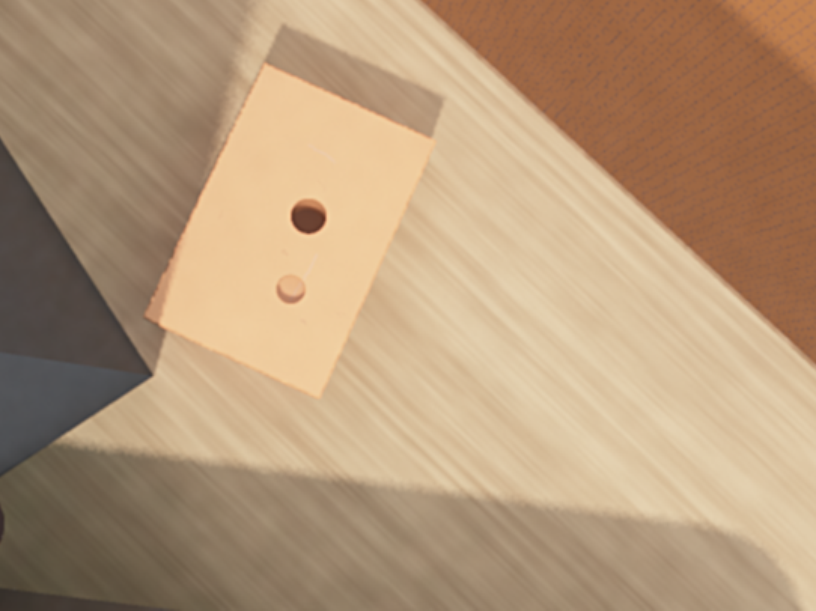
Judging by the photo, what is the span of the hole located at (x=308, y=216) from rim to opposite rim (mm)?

10

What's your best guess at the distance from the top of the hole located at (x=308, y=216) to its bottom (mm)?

20

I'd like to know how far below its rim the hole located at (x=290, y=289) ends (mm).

4

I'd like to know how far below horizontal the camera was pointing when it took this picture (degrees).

82

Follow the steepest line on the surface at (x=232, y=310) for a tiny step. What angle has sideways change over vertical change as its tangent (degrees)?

90

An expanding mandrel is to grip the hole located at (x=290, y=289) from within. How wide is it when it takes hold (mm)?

8

